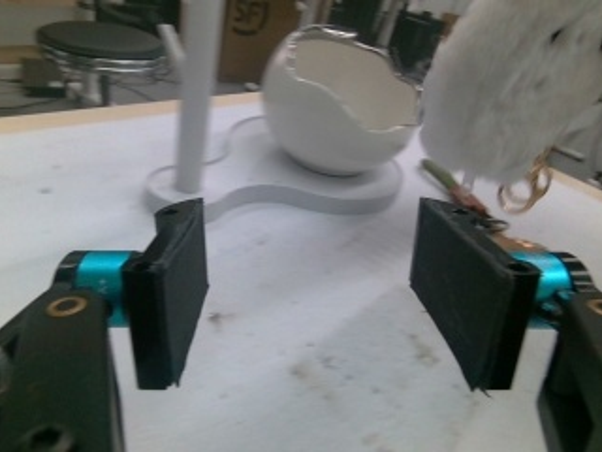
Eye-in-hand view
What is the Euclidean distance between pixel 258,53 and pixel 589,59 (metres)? about 2.529 m
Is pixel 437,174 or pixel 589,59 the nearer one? pixel 589,59
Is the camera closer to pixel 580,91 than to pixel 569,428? no
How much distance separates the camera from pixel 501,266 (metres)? about 0.077 m
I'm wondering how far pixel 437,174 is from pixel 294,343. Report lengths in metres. about 0.290 m
